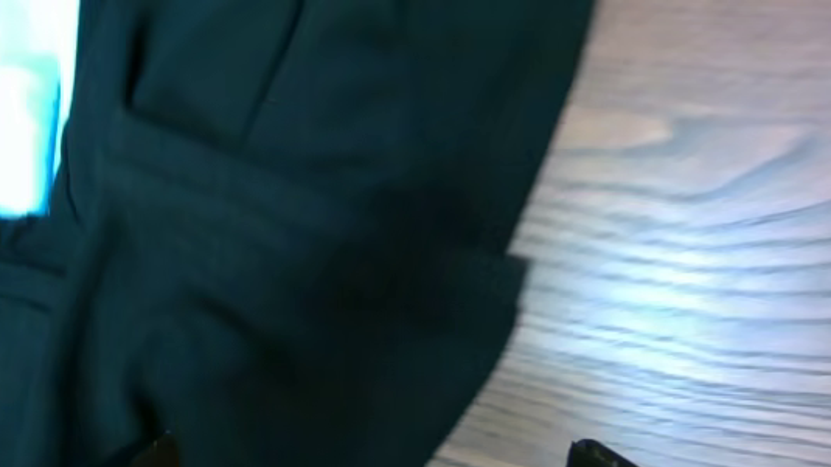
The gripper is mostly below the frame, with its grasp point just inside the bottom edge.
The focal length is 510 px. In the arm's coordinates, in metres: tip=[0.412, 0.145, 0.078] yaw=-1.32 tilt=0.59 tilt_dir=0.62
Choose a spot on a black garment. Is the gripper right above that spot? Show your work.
Black garment: at (252, 295)
Going straight down, the gripper lands at: (425, 401)
Error right in the image ≈ -0.055 m
Error up in the image ≈ 0.035 m
Image right, in the arm's axes = (cos(yaw), sin(yaw)) = (cos(-1.32), sin(-1.32)) = (0.248, -0.969)
Image up, in the arm's axes = (-sin(yaw), cos(yaw)) = (0.969, 0.248)
Move = error right × image right + error up × image up = -0.055 × (0.248, -0.969) + 0.035 × (0.969, 0.248) = (0.020, 0.062) m
Target = tip + move = (0.412, 0.145) + (0.020, 0.062) = (0.432, 0.207) m
Length of the move = √(0.020² + 0.062²) = 0.065 m
Lined up (within 0.02 m)? 0.065 ≥ 0.02, so no
